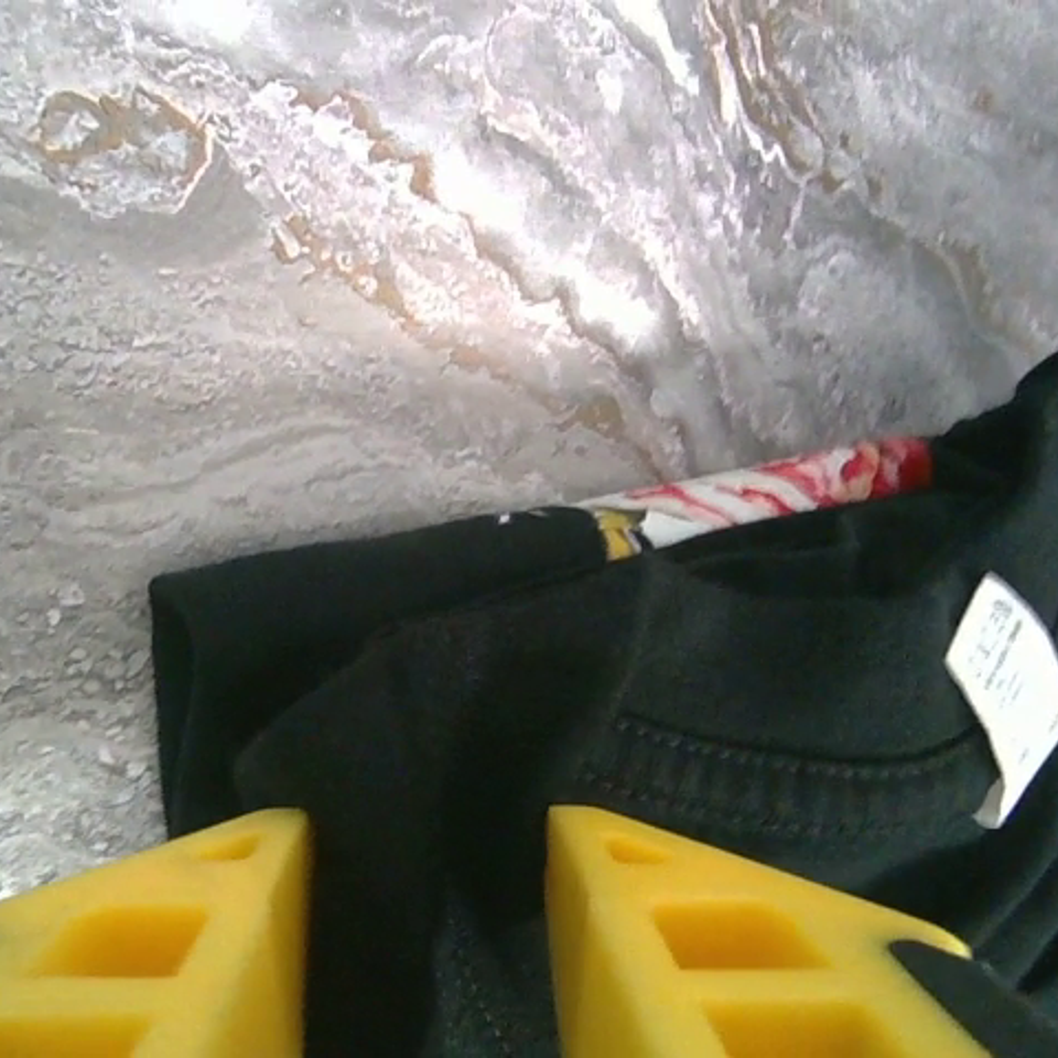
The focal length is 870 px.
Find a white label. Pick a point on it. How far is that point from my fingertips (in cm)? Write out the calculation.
Where the fingertips would meet: at (430, 855), depth ≈ 9.3 cm
White label: at (1008, 684), depth ≈ 11.6 cm
Forward = object depth - fingertip depth = 11.6 - 9.3 = 2.3 cm
Right of the fingertips ≈ 7.9 cm
Down from the fingertips ≈ -1.4 cm
Straight-line distance = √(forward² + right² + down²) = √(2.3² + 7.9² + (-1.4)²) = 8.3 cm
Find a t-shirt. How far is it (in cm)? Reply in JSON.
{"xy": [761, 662], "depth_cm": 10.5}
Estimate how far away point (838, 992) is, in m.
0.058
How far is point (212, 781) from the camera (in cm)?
10.9
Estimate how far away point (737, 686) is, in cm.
10.3
